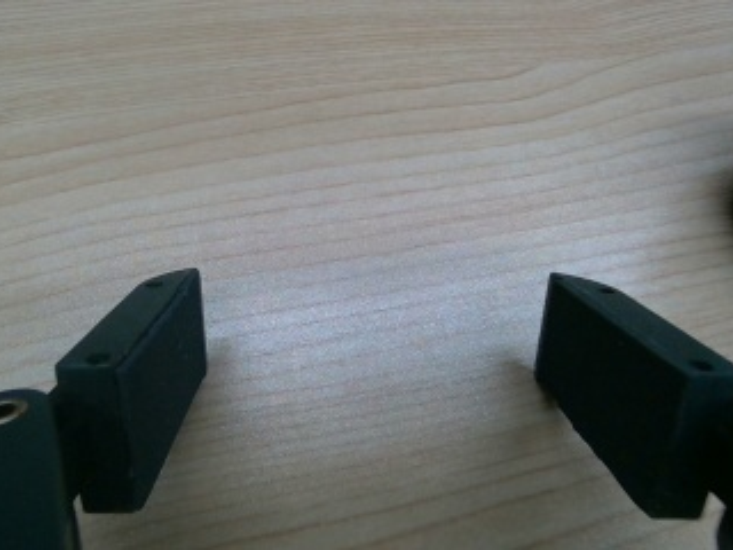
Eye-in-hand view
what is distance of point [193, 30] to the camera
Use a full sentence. Point [193, 30] is at a depth of 15.7 cm.
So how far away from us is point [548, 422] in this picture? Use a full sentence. Measured from the camera, point [548, 422] is 10.5 cm away.
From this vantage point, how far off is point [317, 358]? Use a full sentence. The estimated depth of point [317, 358] from the camera is 10.7 cm.
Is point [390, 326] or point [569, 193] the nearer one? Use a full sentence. Between point [390, 326] and point [569, 193], the one closer to the camera is point [390, 326].
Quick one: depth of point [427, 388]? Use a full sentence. The depth of point [427, 388] is 10.6 cm.
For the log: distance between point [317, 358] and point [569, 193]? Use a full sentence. From point [317, 358] to point [569, 193] it is 8.0 cm.
